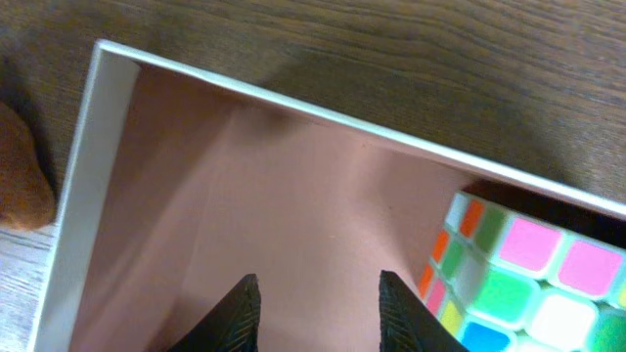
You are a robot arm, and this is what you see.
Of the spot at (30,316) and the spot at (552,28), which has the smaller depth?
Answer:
The spot at (552,28).
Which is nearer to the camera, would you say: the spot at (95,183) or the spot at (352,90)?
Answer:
The spot at (95,183).
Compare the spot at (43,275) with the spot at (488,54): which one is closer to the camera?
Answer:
The spot at (488,54).
